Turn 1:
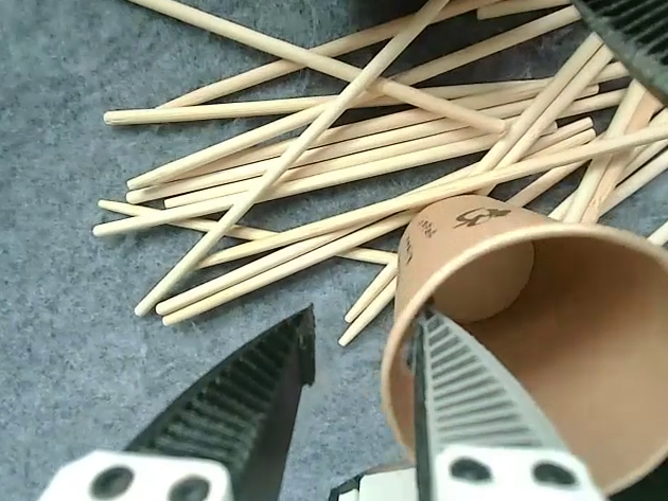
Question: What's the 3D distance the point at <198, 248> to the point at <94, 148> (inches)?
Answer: 2.5 inches

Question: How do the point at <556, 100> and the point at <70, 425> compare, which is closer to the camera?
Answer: The point at <556, 100>

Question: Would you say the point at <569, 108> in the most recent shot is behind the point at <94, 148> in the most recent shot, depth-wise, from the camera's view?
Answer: No

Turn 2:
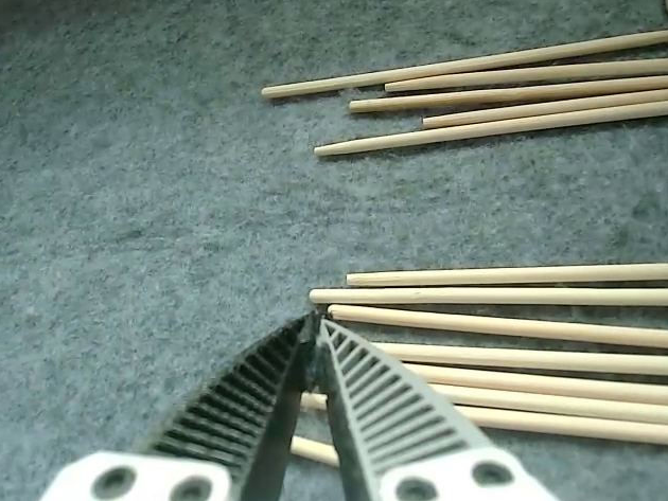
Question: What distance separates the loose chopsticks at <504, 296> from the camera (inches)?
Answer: 6.6 inches

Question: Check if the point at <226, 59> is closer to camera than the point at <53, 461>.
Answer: No

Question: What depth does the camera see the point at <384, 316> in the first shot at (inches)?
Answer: 8.3 inches

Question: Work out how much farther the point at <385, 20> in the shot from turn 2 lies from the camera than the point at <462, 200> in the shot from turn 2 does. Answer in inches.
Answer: 2.4 inches

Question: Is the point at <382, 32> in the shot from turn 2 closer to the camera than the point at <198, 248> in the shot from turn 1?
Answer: No

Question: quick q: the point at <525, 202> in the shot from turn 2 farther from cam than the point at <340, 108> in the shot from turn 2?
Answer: No

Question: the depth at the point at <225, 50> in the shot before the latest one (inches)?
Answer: 7.6 inches

